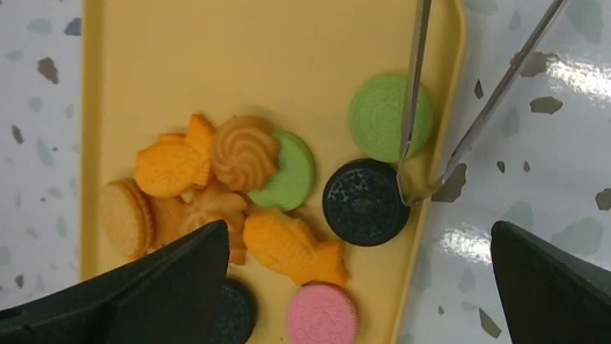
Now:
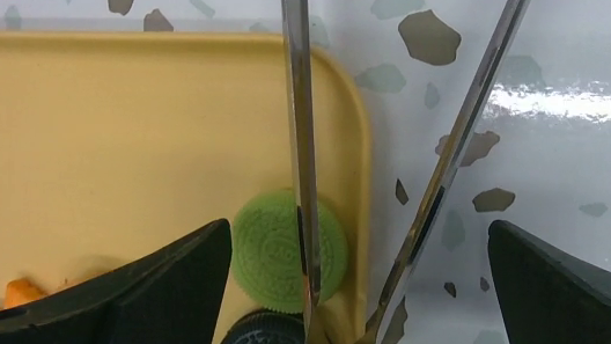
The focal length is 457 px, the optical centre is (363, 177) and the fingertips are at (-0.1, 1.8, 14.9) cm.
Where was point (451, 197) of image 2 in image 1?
[514, 98]
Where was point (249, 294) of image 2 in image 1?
[358, 145]
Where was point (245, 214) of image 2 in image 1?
[365, 87]
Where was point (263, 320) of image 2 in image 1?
[365, 163]
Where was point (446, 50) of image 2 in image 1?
out of view
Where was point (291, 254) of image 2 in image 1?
[393, 119]
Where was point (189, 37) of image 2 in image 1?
out of view
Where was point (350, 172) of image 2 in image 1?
[446, 68]
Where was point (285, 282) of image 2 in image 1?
[384, 139]
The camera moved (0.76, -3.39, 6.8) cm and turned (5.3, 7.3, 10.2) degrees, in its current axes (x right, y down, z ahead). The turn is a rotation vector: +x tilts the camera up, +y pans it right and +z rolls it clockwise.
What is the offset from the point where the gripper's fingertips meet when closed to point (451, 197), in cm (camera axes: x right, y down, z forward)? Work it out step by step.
Same point in image 1: (514, 98)
Lens distortion: small
With the camera's turn undone = (514, 98) rotated by (-5.3, -7.3, -10.2) degrees = (439, 123)
Shift in y = 123 - 197 = -74 px
Pixels from centre = 123 - 177 = -54 px
Depth = (focal length * move down - pixels from centre * move ahead) / shift = (457 * (-3.39) - (-54) * 6.8) / (-74) = (-1549.23 - (-367.2)) / (-74) = -1182.03 / (-74) = 16.0 cm
Right of the camera = (x - centre x) * depth / focal length = (451 - 363) * 16.0 / 457 = 3.1 cm
Down from the camera = (y - centre y) * depth / focal length = (197 - 177) * 16.0 / 457 = 0.7 cm
From the fingertips = (right, down, depth) - fingertips = (3.1, 0.7, 16.0) - (-0.1, 1.8, 14.9) = (3.2, -1.1, 1.1) cm
Between the fingers? maybe
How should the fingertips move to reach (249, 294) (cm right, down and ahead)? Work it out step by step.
Same point in image 1: (358, 145)
Lens distortion: small
With the camera's turn undone = (358, 145) rotated by (-5.3, -7.3, -10.2) degrees = (298, 194)
Shift in y = 194 - 294 = -100 px
Pixels from centre = 194 - 177 = 17 px
Depth = (focal length * move down - pixels from centre * move ahead) / shift = (457 * (-3.39) - 17 * 6.8) / (-100) = (-1549.23 - 115.6) / (-100) = -1664.83 / (-100) = 16.6 cm
Right of the camera = (x - centre x) * depth / focal length = (249 - 363) * 16.6 / 457 = -4.1 cm
Down from the camera = (y - centre y) * depth / focal length = (294 - 177) * 16.6 / 457 = 4.2 cm
From the fingertips = (right, down, depth) - fingertips = (-4.1, 4.2, 16.6) - (-0.1, 1.8, 14.9) = (-4.0, 2.4, 1.7) cm
Between the fingers? no
